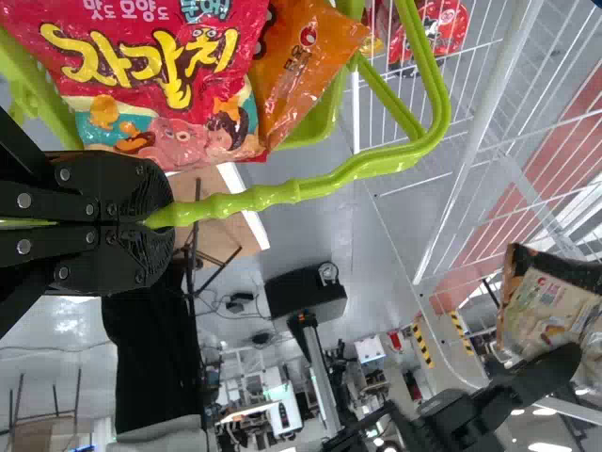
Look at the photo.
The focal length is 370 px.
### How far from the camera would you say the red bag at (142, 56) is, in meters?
0.223

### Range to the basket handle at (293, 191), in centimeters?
20.4

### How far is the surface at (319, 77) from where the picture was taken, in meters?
0.268

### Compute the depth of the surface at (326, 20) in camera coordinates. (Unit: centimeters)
25.2

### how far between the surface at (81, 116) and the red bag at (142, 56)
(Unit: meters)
0.065

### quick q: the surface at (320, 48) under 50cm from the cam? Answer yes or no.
Yes

